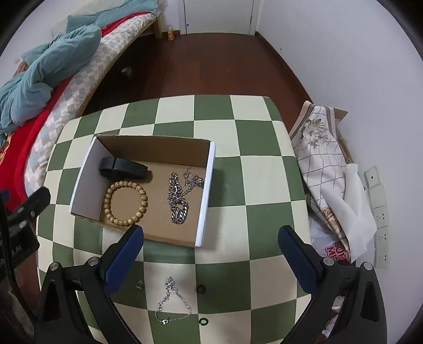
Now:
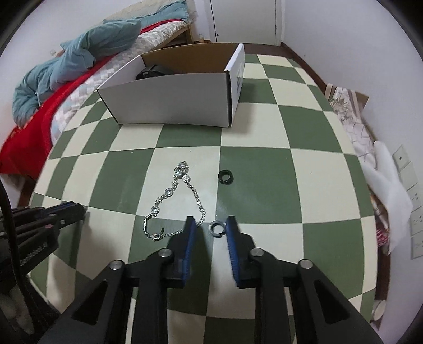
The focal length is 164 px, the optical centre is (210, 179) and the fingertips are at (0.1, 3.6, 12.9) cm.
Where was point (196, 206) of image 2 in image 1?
[184, 305]
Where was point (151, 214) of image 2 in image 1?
[158, 310]
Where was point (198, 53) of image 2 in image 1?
[164, 147]
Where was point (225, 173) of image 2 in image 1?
[200, 286]
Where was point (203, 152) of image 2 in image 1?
[183, 269]
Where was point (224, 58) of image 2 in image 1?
[196, 157]
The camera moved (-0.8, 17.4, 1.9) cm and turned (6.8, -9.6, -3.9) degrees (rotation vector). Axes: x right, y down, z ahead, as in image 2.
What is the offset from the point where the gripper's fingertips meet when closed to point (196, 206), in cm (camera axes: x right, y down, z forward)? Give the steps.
Same point in image 1: (184, 305)
Lens distortion: too large to triangulate
Depth: about 14.1 cm
Right of the camera = (x - centre x) * depth / focal length = (196 - 210) * 14.1 / 164 = -1.2 cm
Down from the camera = (y - centre y) * depth / focal length = (206 - 179) * 14.1 / 164 = 2.3 cm
From the fingertips = (right, down, depth) - fingertips = (-1.2, 2.3, 14.1) - (0.1, 3.6, 12.9) = (-1.3, -1.3, 1.2) cm
Is that point where the fingertips would close? maybe
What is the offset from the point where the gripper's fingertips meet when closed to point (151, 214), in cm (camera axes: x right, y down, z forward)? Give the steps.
Same point in image 1: (158, 310)
Lens distortion: too large to triangulate
Depth: about 14.1 cm
Right of the camera: about -5.4 cm
Down from the camera: about 3.2 cm
From the fingertips = (right, down, depth) - fingertips = (-5.4, 3.2, 14.1) - (0.1, 3.6, 12.9) = (-5.5, -0.4, 1.2) cm
Is that point where the fingertips would close? no
